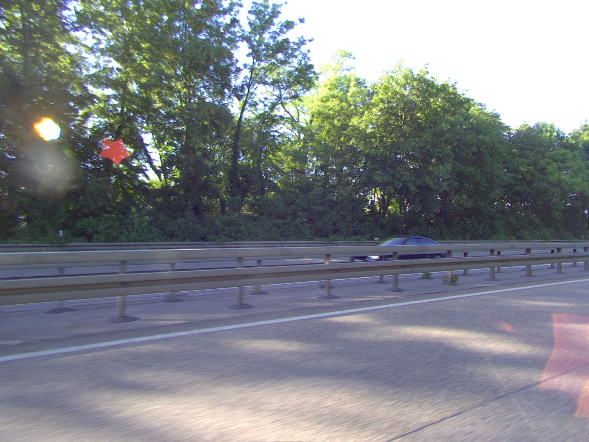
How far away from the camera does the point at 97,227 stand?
19760 millimetres

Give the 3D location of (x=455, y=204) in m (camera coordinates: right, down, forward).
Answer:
(14.15, -1.39, 32.12)

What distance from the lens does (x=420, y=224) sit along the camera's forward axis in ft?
108

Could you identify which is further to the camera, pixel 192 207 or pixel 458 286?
pixel 192 207

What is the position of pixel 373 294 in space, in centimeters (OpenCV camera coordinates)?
(164, 147, 756)

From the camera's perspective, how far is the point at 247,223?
24.6 m

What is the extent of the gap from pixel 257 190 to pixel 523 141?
32.5 m

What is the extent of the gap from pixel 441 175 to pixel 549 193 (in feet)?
62.2

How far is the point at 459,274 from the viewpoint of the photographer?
11.7 metres

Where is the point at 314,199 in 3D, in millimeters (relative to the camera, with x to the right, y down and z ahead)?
(1534, -1628, 28044)

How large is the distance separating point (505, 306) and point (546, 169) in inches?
1575

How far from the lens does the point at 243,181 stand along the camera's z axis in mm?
28021

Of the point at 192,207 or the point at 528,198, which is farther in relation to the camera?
the point at 528,198

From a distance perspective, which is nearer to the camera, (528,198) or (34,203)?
(34,203)

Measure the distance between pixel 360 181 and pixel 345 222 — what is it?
11.8 feet

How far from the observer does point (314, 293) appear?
8048mm

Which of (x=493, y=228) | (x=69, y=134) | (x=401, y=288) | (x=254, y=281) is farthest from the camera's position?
(x=493, y=228)

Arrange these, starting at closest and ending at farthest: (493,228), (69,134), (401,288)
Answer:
(401,288) < (69,134) < (493,228)

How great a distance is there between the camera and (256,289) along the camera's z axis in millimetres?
8556

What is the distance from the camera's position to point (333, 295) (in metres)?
7.41

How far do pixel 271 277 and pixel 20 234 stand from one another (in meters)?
17.7

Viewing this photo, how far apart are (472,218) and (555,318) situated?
33.0 meters

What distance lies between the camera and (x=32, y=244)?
52.8ft
